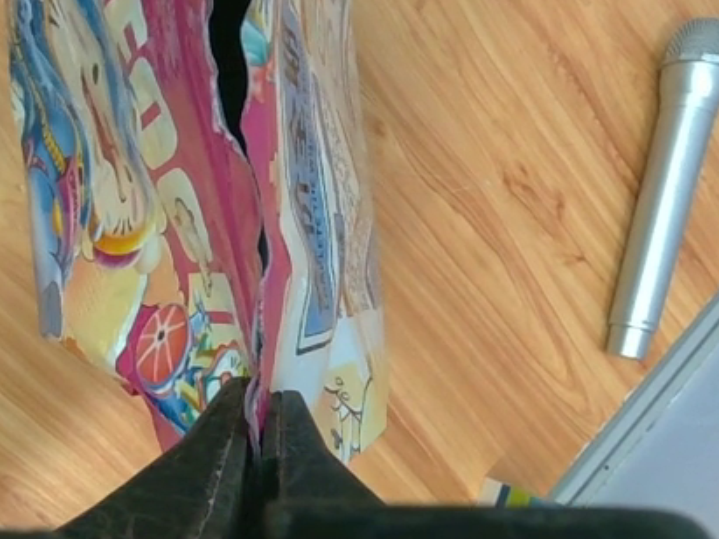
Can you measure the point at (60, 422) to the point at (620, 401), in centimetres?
Around 38 centimetres.

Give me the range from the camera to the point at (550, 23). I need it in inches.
Around 20 inches.

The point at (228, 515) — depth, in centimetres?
It's 8 centimetres away.

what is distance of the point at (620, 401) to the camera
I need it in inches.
Estimated at 21 inches.

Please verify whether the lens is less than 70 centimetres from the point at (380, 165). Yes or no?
yes

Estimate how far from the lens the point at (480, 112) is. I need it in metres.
Roughly 0.50 metres from the viewpoint.

